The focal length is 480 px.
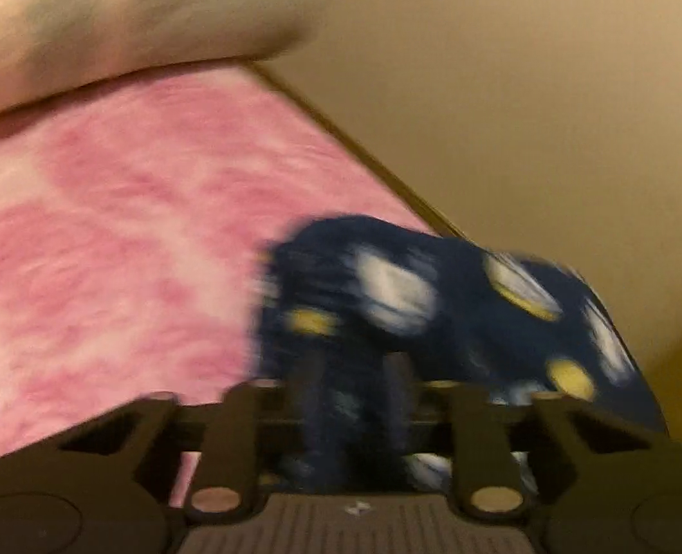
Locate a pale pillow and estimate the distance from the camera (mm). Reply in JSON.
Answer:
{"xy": [77, 9], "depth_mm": 273}

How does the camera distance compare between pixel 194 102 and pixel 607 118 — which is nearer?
pixel 194 102

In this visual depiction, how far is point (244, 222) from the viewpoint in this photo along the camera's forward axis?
1.074ft

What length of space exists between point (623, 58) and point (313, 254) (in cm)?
102.5

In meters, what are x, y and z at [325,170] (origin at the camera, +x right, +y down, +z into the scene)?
(-0.014, -0.092, 0.414)

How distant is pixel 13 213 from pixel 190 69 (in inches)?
9.86

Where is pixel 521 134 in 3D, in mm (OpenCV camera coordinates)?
(441, -347, 1087)

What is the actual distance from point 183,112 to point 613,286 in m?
1.112

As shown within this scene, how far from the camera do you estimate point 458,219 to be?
4.239 feet

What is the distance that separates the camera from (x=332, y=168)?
421mm

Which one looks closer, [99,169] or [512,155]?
[99,169]

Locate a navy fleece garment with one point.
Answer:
[431, 299]

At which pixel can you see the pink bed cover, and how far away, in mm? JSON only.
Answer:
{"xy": [45, 286], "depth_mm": 233}

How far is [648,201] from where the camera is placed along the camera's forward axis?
962 millimetres

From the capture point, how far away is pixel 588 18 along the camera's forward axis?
0.868 meters

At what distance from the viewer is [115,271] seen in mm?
260

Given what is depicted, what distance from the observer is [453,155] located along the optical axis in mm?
1218

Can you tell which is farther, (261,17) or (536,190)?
(536,190)

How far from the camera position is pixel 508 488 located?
6.4cm

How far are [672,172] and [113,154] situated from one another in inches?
43.52
